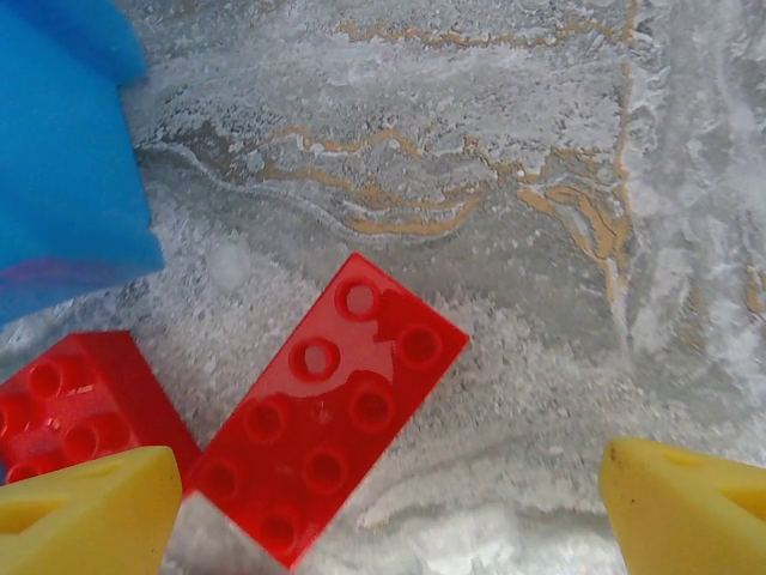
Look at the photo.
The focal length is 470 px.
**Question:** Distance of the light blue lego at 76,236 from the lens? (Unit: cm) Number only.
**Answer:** 7.8

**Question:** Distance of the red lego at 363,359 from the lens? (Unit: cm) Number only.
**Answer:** 9.8

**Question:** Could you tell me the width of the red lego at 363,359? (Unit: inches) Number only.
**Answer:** 1.2

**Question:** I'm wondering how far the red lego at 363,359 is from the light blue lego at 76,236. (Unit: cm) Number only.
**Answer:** 5.7

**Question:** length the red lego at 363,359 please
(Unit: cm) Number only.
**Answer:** 6.2

